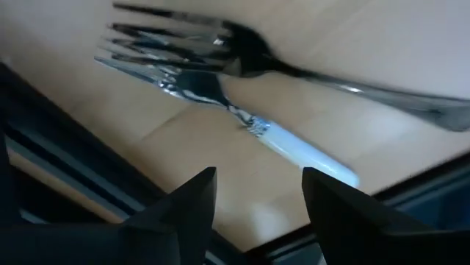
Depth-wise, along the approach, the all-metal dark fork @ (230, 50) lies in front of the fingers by 0.024 m.
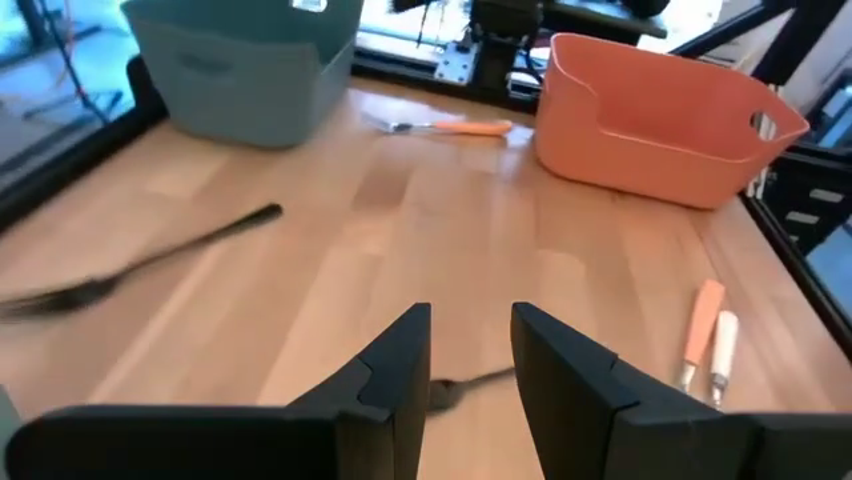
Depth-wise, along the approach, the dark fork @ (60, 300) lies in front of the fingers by 0.166 m.
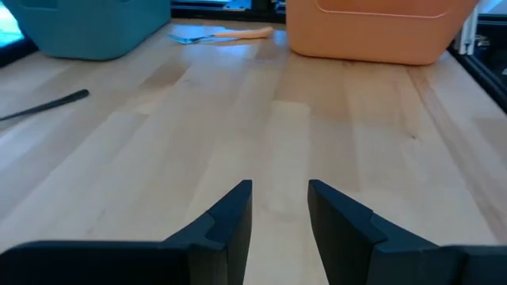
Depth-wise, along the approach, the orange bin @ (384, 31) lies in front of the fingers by 0.296 m.
